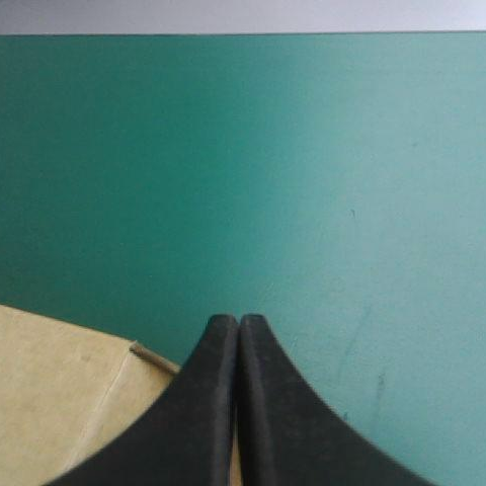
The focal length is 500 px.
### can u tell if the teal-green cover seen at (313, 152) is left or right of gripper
The answer is right.

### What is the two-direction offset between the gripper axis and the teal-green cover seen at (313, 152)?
Move 8 centimetres to the right and 4 centimetres down.

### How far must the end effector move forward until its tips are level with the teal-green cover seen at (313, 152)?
Close to 38 centimetres.

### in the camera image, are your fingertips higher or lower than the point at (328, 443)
In the camera image, the fingertips appear higher than the point at (328, 443).

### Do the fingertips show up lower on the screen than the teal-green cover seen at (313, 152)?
Yes.

